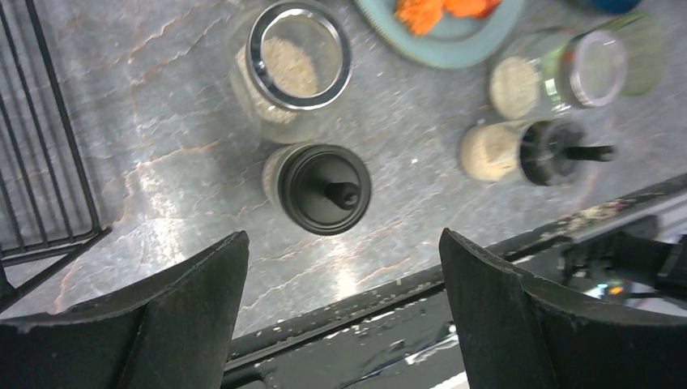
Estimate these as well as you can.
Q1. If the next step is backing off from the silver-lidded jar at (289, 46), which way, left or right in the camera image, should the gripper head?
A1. right

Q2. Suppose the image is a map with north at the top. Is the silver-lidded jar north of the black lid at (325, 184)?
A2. yes

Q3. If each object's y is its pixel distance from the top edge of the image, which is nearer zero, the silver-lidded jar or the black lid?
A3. the silver-lidded jar

